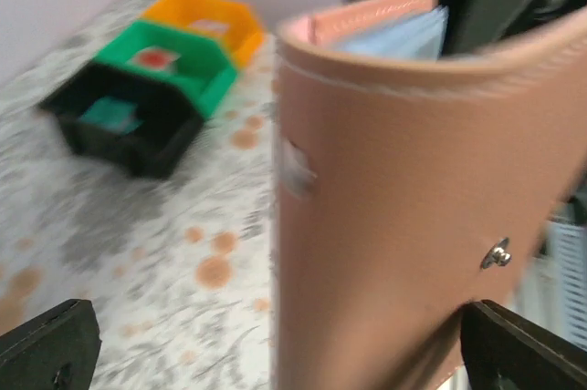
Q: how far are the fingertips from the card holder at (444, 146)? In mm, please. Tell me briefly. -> About 64 mm.
